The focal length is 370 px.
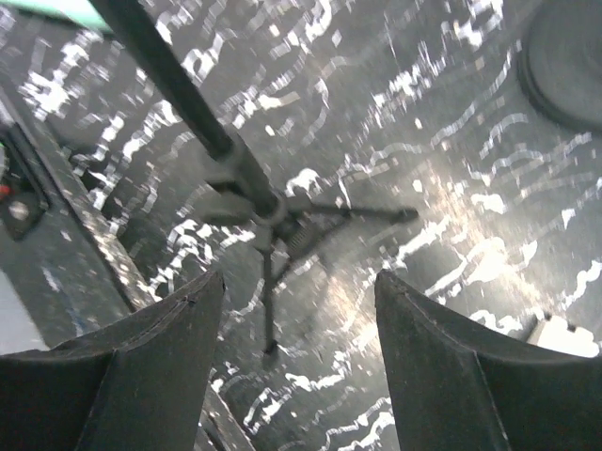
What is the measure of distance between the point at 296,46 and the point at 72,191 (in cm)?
29.0

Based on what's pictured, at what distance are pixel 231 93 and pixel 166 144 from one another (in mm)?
84

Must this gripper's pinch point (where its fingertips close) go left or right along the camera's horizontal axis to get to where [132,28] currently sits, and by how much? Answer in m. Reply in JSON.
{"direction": "left", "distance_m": 0.042}

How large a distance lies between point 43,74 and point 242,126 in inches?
10.69

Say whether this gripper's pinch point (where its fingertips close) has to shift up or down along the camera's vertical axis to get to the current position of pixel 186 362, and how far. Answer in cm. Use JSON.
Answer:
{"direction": "down", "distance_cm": 1.8}

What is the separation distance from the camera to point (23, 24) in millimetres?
433

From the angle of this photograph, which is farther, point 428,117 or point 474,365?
point 428,117

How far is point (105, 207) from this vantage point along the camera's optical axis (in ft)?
1.275

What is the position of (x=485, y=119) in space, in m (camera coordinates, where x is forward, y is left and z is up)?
(0.273, -0.137, 0.082)

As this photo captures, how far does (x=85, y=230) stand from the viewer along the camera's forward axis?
407mm

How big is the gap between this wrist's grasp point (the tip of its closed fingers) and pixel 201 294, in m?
0.044

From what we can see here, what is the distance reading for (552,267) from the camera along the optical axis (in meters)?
0.257

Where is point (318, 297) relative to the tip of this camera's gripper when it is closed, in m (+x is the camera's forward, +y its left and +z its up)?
(0.163, -0.016, -0.038)

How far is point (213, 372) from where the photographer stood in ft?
1.125

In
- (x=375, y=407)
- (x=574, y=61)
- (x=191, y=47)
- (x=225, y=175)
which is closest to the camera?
(x=225, y=175)

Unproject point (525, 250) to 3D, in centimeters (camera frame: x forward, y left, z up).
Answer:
(26.3, -16.1, -1.5)

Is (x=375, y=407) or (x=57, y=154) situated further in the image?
(x=57, y=154)

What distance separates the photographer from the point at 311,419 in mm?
312

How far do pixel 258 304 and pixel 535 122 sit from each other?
26.1 centimetres

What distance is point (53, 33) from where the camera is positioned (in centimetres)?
41.8

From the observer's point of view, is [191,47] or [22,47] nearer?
[191,47]

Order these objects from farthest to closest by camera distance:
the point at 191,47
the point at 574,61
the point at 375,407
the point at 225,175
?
the point at 191,47 → the point at 375,407 → the point at 574,61 → the point at 225,175

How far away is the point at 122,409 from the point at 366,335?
252 mm

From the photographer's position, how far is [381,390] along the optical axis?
0.294 m

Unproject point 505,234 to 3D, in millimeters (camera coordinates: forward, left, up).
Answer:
(267, -149, -4)

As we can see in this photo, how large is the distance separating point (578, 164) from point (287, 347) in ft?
0.856

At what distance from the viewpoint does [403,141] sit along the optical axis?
29.1cm
